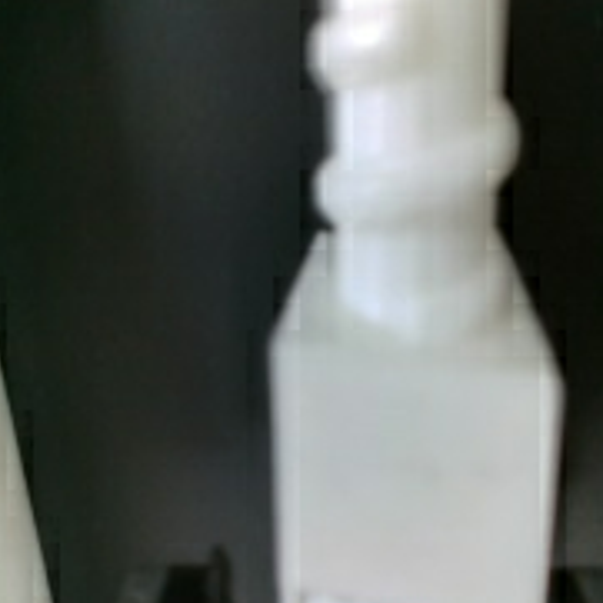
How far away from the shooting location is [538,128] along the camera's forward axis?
3.12 inches

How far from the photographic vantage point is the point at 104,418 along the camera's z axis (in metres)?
0.104

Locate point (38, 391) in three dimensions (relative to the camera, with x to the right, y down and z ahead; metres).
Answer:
(-0.051, 0.010, 0.106)

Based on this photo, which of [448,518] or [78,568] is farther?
[78,568]

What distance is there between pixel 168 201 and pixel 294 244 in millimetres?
23

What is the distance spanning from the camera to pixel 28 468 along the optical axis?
10.8 cm

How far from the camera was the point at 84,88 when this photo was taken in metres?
0.093

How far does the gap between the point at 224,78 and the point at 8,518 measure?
6.3cm

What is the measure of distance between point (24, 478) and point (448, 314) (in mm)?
89

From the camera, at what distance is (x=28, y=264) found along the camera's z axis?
10.1 centimetres

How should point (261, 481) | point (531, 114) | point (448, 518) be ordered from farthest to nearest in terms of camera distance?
1. point (261, 481)
2. point (531, 114)
3. point (448, 518)

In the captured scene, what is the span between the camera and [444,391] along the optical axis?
52 millimetres

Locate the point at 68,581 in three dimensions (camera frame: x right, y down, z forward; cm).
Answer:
(-4.8, 3.3, 11.1)

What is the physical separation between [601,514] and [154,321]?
81 millimetres

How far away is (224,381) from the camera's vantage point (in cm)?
9.7

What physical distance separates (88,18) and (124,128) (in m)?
0.011

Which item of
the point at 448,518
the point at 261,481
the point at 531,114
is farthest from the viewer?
the point at 261,481

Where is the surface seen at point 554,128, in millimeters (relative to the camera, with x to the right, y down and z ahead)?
(39, -15, 79)

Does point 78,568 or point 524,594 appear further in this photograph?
point 78,568

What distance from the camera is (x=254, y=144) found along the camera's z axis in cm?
8.8

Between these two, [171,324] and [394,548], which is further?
[171,324]

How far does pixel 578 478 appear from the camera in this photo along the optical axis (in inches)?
3.43
